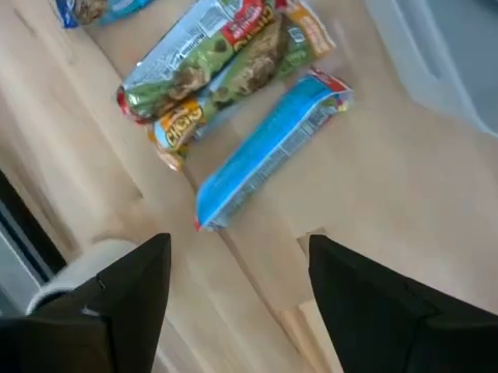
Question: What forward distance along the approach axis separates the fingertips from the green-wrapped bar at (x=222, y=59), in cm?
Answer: 12.5

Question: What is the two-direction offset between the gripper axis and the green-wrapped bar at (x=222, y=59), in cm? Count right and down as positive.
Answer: [-0.2, -6.0]

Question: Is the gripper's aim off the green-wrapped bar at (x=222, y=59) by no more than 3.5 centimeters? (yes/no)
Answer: no

